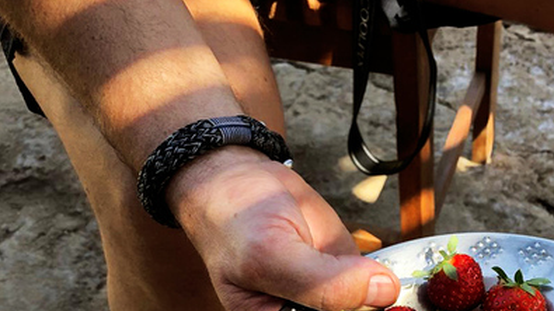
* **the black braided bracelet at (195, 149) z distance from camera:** 23.0 in
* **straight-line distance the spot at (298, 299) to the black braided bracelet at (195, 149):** 3.4 in
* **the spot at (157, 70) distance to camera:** 23.8 in
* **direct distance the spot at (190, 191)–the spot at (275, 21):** 8.9 in
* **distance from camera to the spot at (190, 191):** 22.9 in
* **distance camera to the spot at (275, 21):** 30.5 in
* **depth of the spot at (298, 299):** 22.1 in
